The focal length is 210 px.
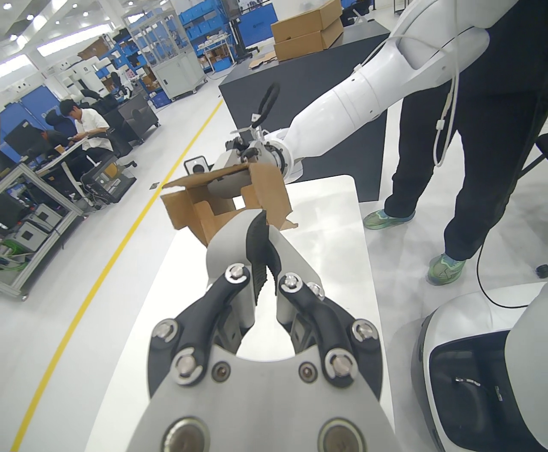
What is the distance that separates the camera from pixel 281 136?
383 mm

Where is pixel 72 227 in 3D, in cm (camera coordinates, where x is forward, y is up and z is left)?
(252.5, 0.2, 252.5)

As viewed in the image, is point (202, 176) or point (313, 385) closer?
point (313, 385)

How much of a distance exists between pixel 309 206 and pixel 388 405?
1.475 ft

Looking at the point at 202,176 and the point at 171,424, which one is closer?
the point at 171,424

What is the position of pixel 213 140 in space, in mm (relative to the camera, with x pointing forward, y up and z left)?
(2782, 1197, 730)

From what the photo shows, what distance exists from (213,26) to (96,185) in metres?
4.787

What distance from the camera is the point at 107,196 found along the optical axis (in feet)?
8.148

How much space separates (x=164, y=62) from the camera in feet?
14.305

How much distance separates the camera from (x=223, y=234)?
4.18 inches

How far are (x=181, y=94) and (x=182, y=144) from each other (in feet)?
10.147

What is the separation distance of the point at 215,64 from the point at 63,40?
3919mm

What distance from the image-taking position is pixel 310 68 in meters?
0.818

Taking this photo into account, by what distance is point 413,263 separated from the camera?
1.038 m

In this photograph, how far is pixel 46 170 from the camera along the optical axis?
86.91 inches

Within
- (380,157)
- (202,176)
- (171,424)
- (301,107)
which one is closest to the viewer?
(171,424)

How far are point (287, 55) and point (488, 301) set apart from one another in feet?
3.789

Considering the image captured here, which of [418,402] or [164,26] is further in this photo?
[164,26]

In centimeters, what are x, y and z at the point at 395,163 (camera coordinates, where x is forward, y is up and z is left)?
(149.1, 47.8, -95.7)

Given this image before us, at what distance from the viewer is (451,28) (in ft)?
0.745

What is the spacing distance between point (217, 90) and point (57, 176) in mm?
3445

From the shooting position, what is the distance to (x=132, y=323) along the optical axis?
134.1 centimetres

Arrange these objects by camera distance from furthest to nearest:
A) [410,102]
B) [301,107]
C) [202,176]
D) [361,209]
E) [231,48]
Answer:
[231,48] > [361,209] > [301,107] > [410,102] > [202,176]
